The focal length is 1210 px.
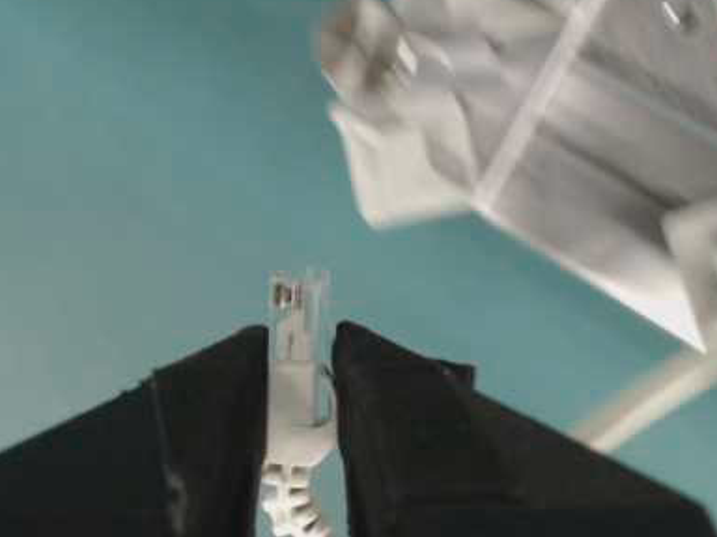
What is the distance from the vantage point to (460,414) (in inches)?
4.22

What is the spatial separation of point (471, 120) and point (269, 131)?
0.194 ft

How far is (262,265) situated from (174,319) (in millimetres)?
24

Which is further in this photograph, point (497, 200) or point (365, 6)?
point (497, 200)

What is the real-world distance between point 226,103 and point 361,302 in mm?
48

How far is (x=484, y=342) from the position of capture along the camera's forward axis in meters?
0.231

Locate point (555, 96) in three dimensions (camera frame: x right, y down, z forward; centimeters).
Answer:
(3.1, -2.7, 19.1)

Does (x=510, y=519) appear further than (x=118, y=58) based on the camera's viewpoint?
No

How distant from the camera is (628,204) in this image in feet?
0.628

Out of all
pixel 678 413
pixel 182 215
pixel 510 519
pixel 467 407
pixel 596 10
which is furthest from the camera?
pixel 182 215

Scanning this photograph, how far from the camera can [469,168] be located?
19.4 centimetres

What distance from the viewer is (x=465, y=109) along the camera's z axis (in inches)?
7.60

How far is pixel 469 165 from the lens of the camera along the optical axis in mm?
194

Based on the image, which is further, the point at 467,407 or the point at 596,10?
the point at 596,10

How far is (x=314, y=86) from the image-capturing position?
0.776 feet

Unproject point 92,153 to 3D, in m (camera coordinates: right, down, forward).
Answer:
(-0.056, -0.024, 0.254)

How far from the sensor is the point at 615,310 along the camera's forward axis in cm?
22.2

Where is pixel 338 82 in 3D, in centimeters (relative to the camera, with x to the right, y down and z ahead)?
(-0.2, -2.2, 14.8)

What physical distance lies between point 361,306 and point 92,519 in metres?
0.157

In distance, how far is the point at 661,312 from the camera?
19.1 centimetres

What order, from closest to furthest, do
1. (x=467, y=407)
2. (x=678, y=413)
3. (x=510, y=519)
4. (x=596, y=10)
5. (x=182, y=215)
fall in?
(x=510, y=519)
(x=467, y=407)
(x=596, y=10)
(x=678, y=413)
(x=182, y=215)

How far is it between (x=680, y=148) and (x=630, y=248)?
17 millimetres
